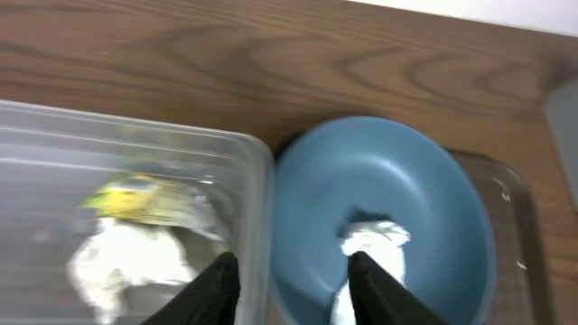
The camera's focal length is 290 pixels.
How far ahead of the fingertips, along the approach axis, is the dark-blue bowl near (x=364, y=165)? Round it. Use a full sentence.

Ignoring sideways offset, the dark-blue bowl near (x=364, y=165) is ahead of the fingertips along the approach axis by 19 centimeters.

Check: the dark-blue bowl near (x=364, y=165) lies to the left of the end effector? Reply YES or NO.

NO

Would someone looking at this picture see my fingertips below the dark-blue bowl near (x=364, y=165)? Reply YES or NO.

YES.

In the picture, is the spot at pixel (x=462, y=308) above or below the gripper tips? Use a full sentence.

In the picture, the spot at pixel (x=462, y=308) is below the gripper tips.

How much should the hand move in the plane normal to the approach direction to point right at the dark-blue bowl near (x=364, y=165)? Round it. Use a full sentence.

To line the gripper up with the dark-blue bowl near (x=364, y=165) in its own frame, it should move 7 centimeters to the right and 6 centimeters down.

